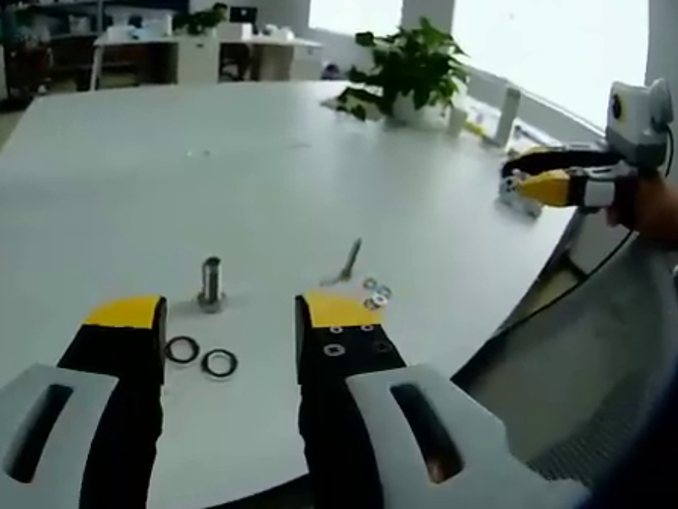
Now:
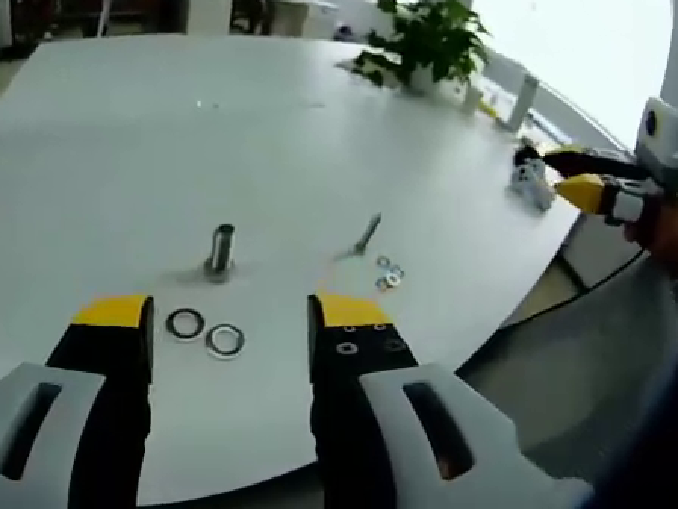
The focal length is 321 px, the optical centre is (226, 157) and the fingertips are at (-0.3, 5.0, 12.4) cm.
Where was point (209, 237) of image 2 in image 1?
[199, 270]
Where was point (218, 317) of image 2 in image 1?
[212, 343]
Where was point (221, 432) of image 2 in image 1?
[218, 447]
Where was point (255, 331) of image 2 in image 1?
[247, 354]
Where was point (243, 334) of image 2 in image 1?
[236, 357]
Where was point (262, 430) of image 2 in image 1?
[257, 445]
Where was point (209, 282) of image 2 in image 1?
[203, 312]
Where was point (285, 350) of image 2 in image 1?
[275, 371]
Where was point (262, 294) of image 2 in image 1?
[253, 322]
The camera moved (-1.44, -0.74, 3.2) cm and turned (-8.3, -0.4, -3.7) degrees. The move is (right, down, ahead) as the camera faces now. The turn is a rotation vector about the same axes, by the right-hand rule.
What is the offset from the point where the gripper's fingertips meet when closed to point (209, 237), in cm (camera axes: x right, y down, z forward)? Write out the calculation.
Same point in image 1: (199, 270)
Lens distortion: too large to triangulate
Depth: about 35.3 cm
Right of the camera: about -1.9 cm
Down from the camera: about 9.0 cm
Offset = (right, down, depth) - fingertips = (-1.9, 9.0, 35.3) - (-0.3, 5.0, 12.4) = (-1.6, 4.0, 22.9) cm
If I closed now, would that point be between the fingertips? no
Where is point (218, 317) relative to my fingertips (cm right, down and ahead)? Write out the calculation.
Same point in image 1: (212, 343)
Lens distortion: too large to triangulate
Depth: about 27.1 cm
Right of the camera: about -0.7 cm
Down from the camera: about 14.8 cm
Offset = (right, down, depth) - fingertips = (-0.7, 14.8, 27.1) - (-0.3, 5.0, 12.4) = (-0.4, 9.8, 14.7) cm
If I closed now, would that point be between the fingertips? no
